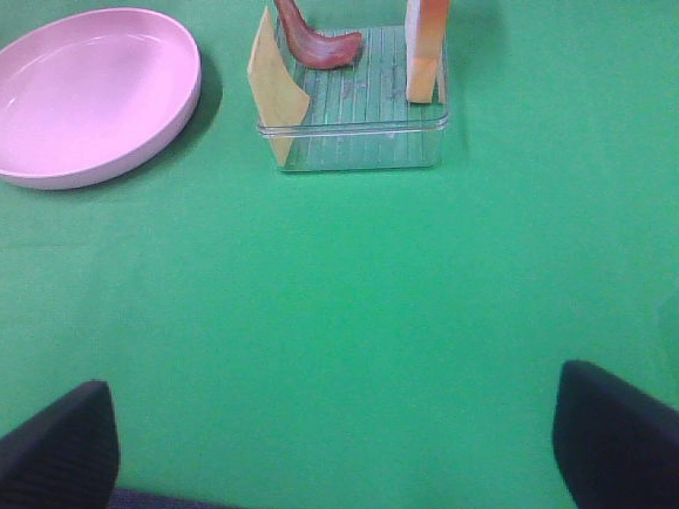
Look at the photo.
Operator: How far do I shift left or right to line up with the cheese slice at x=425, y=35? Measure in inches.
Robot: right: 3.0 inches
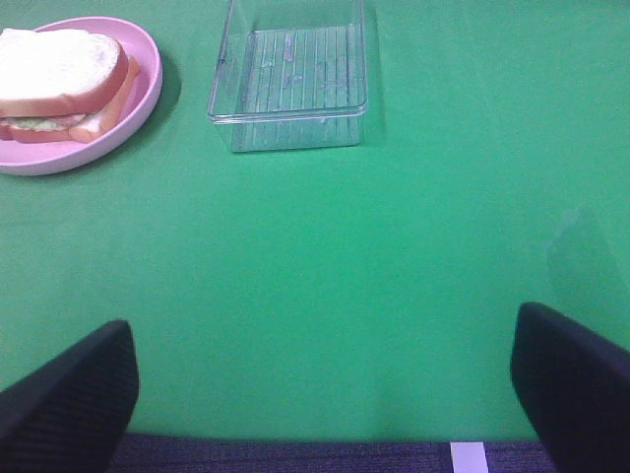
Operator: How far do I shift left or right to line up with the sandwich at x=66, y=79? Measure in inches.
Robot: left: 8.6 inches
